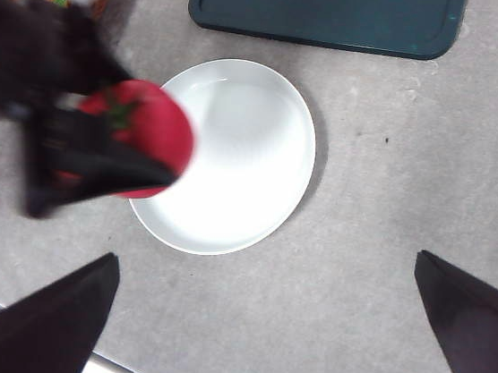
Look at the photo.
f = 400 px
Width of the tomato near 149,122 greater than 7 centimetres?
Nope
